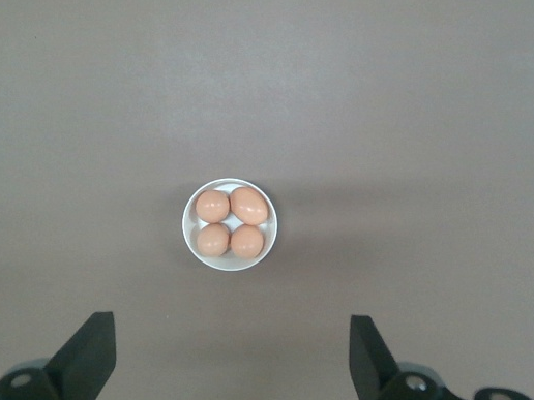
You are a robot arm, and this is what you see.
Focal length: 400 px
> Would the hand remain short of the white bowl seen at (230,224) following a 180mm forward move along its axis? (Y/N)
Y.
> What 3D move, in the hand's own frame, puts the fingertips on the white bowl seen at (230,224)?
1.1in left / 1.7in down / 14.2in forward.
